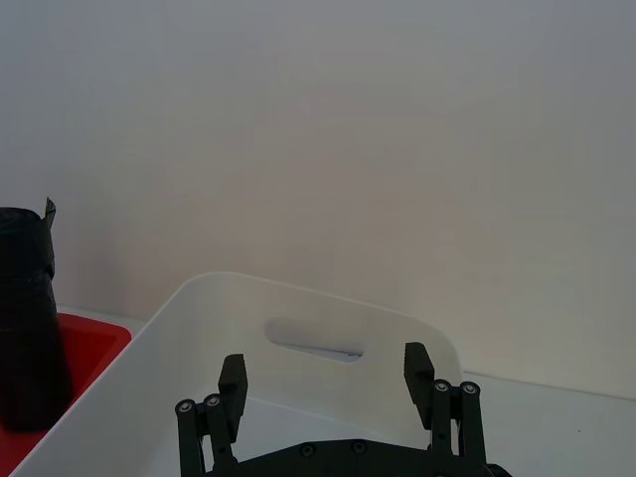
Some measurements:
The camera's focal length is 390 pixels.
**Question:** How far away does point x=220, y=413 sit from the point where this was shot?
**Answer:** approximately 12.6 cm

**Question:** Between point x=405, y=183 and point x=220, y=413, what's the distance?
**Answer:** approximately 22.9 cm

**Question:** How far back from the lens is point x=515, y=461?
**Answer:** approximately 32.7 cm

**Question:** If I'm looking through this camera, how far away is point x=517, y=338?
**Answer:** approximately 37.3 cm

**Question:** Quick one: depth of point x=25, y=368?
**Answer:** approximately 25.1 cm

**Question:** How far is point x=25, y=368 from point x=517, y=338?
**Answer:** approximately 40.0 cm

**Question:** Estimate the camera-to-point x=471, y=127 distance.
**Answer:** approximately 28.0 cm

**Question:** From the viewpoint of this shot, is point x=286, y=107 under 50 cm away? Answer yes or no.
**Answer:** yes

